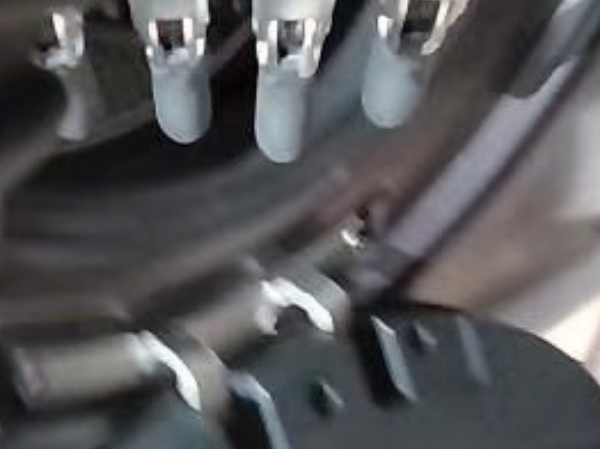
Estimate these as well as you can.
Operator: Please determine whether the spot at pixel (534, 166) is closer to the camera than the spot at pixel (516, 374).
Robot: no
Operator: What is the distance between the camera and the spot at pixel (367, 404)? Report lengths in millimeters. Answer in a sentence.
Robot: Measured from the camera, the spot at pixel (367, 404) is 251 millimeters away.
Operator: Estimate depth: the spot at pixel (182, 3). Report lengths in millimeters. Answer in a sentence.
Robot: The estimated depth of the spot at pixel (182, 3) from the camera is 145 millimeters.
Operator: Guess how far the spot at pixel (555, 3) is from the lens. Report lengths in millimeters. Answer in a sentence.
Robot: The depth at the spot at pixel (555, 3) is 308 millimeters.
